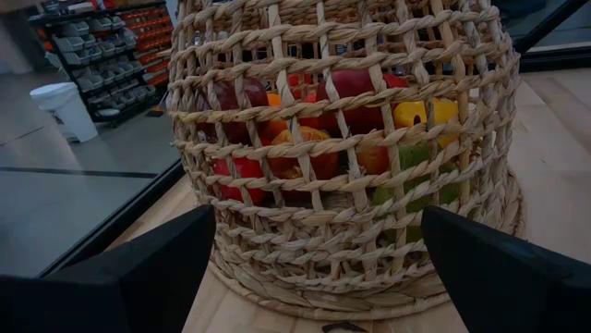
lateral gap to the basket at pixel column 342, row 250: Right 19 millimetres
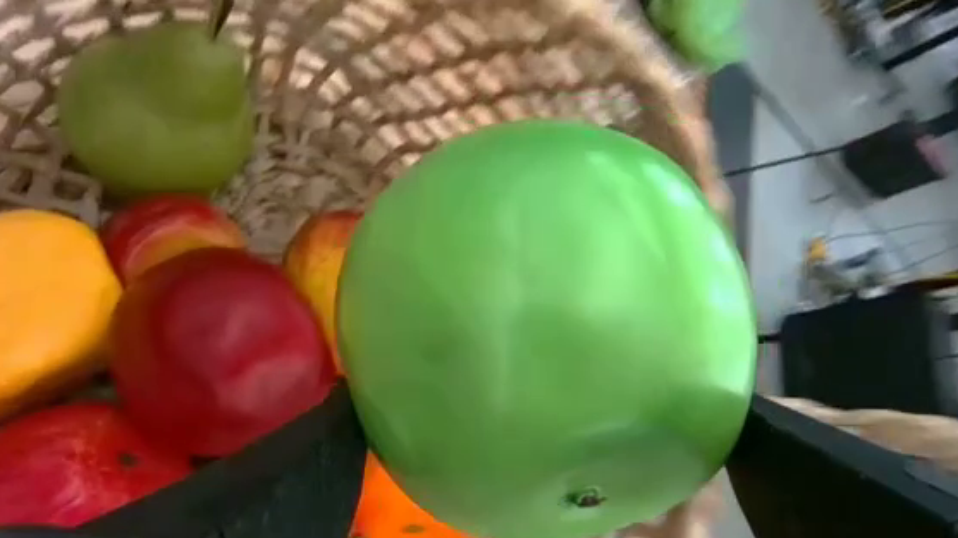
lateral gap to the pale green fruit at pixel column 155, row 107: Left 158 millimetres
